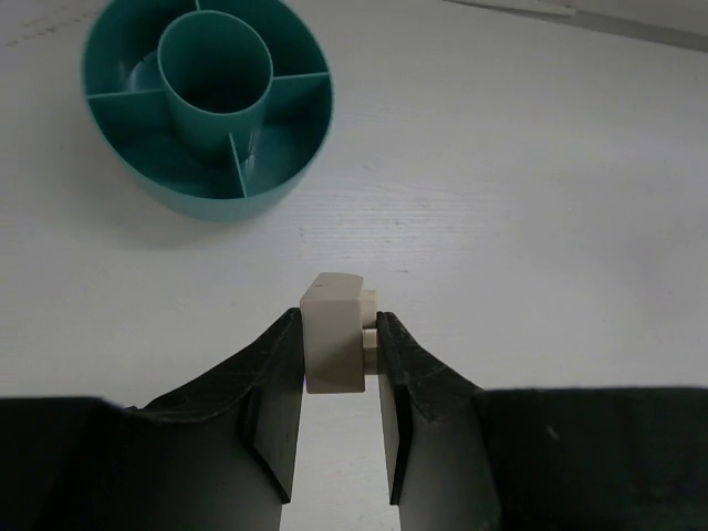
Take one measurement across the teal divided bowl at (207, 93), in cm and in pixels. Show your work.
Physical size ~ 14.5 cm
Opposite edges: (91, 110), (331, 110)
Size in the image = 331 - 91 = 240 px
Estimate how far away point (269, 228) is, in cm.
36.0
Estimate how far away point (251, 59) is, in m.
0.271
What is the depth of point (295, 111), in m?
0.331
